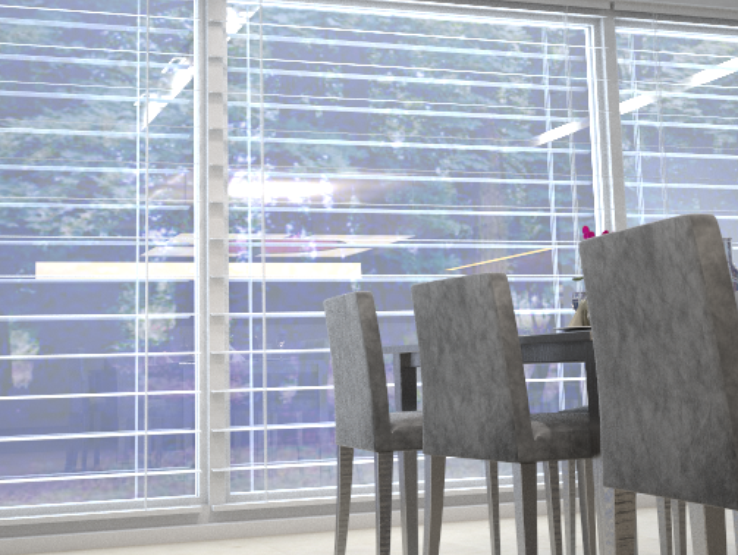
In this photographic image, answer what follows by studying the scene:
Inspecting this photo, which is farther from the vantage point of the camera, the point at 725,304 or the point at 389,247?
the point at 389,247

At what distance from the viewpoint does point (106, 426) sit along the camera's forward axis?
188 inches

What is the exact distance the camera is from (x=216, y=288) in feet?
16.0

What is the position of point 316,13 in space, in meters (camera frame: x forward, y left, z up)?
(5.18, 0.21, 1.06)

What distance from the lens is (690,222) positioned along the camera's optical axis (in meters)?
1.69

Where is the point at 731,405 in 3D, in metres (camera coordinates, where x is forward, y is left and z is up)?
(1.66, -0.46, -0.16)

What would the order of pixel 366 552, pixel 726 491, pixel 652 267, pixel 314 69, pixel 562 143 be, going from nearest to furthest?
pixel 726 491 → pixel 652 267 → pixel 366 552 → pixel 314 69 → pixel 562 143

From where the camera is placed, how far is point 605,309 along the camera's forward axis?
6.47 ft

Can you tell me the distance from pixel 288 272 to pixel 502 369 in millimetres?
2505

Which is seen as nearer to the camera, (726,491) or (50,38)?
(726,491)

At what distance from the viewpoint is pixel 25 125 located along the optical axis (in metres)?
4.76

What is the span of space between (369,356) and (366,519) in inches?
75.8

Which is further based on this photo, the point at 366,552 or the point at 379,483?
the point at 366,552

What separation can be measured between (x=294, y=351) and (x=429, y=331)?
206 centimetres

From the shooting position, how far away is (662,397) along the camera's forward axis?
183 centimetres

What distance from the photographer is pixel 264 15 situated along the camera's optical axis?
16.7 feet

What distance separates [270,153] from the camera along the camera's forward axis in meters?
5.07

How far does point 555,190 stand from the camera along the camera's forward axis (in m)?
5.48

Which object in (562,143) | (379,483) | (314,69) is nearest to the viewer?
(379,483)

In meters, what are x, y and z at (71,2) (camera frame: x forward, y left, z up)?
(4.85, 1.13, 1.04)

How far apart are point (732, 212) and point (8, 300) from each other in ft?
10.3

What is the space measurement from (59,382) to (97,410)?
0.56ft

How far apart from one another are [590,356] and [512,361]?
15cm
